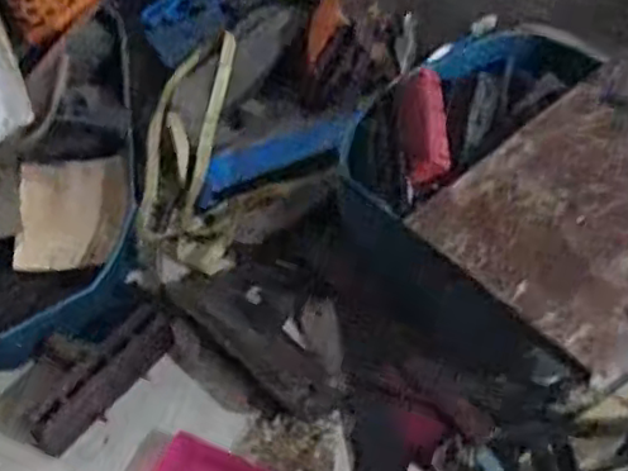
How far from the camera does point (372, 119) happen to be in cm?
66.8

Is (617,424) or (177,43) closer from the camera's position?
(617,424)

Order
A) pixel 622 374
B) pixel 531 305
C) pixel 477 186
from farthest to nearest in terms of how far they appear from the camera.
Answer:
1. pixel 622 374
2. pixel 477 186
3. pixel 531 305

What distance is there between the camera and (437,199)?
0.61m

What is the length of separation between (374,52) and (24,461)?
582 millimetres

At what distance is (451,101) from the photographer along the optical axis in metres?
0.66

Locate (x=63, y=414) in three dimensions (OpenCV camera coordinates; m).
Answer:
(-0.209, 0.150, 0.634)

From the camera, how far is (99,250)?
0.75m

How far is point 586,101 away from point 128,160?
17.27 inches

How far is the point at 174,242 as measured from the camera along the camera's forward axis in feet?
2.50

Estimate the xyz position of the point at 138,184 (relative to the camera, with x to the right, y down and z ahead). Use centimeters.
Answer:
(-17.8, -5.2, 77.4)

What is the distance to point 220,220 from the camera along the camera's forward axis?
76.5cm

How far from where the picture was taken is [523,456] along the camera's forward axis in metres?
0.63

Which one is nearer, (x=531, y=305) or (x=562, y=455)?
(x=531, y=305)

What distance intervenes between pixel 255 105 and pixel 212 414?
0.34 m

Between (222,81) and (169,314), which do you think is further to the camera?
(222,81)

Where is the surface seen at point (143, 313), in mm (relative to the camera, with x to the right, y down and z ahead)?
(-153, 70, 681)

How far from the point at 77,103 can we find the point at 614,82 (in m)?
0.54

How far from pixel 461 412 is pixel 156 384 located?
26.7cm

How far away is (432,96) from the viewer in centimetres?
65.5

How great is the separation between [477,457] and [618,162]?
0.853ft

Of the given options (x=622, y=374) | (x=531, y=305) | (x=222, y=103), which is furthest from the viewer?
(x=222, y=103)

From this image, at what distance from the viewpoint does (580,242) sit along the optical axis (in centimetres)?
57.0
